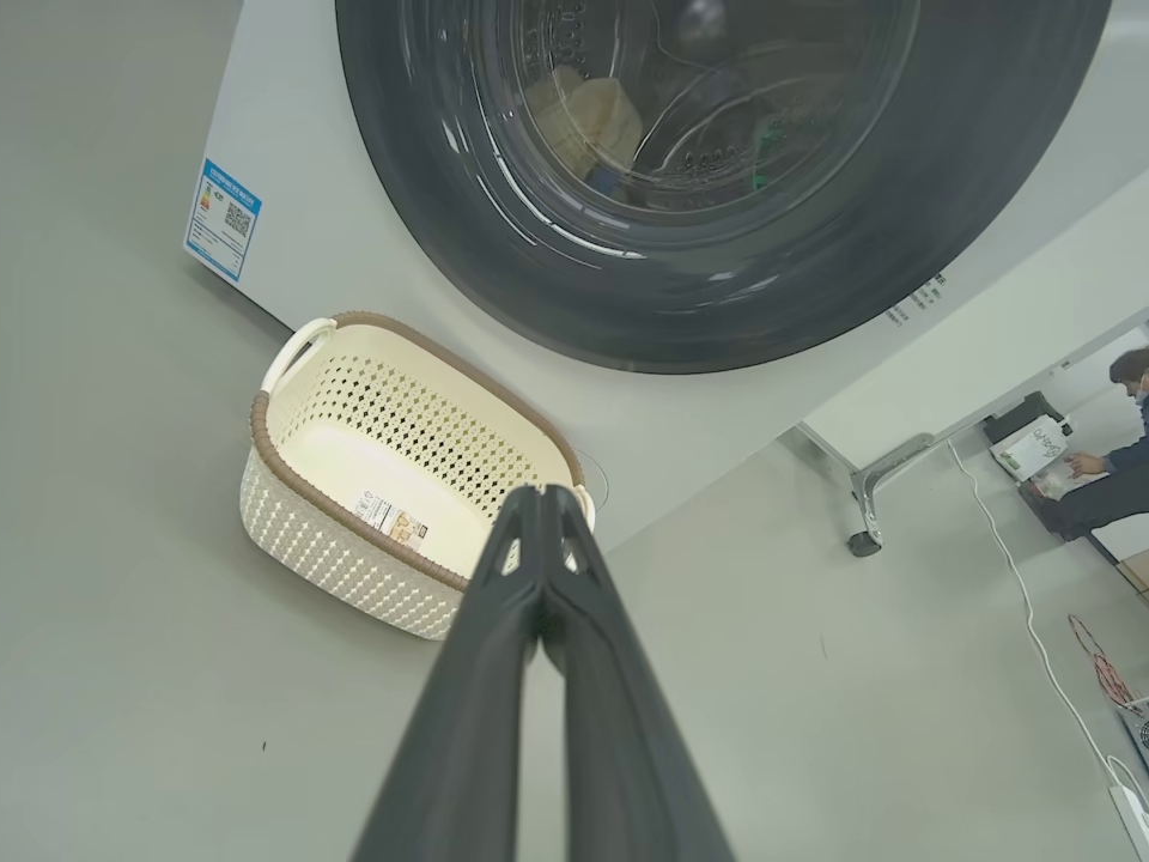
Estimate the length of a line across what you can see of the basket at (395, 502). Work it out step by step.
Real span ≈ 23.9 cm
Endpoints: (336, 597), (478, 371)
Span in the image = sqrt((478 - 336)^2 + (597 - 371)^2) = 267 px
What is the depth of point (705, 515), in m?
0.919
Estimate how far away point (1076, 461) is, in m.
2.803
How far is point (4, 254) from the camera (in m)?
0.503
